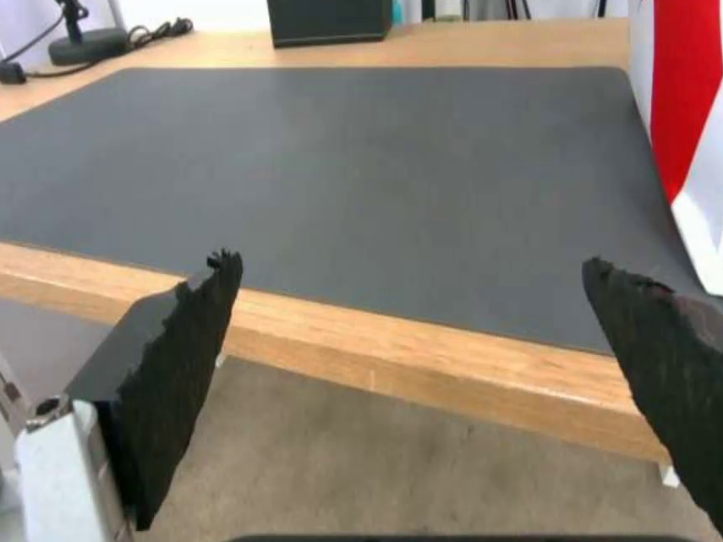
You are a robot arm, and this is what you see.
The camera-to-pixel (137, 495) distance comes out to 81 millimetres.
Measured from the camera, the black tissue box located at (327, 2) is 698 millimetres away.
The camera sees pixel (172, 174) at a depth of 447 millimetres.
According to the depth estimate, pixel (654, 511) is 941 millimetres from the camera.
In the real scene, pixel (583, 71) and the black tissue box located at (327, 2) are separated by 411 millimetres, point to point.
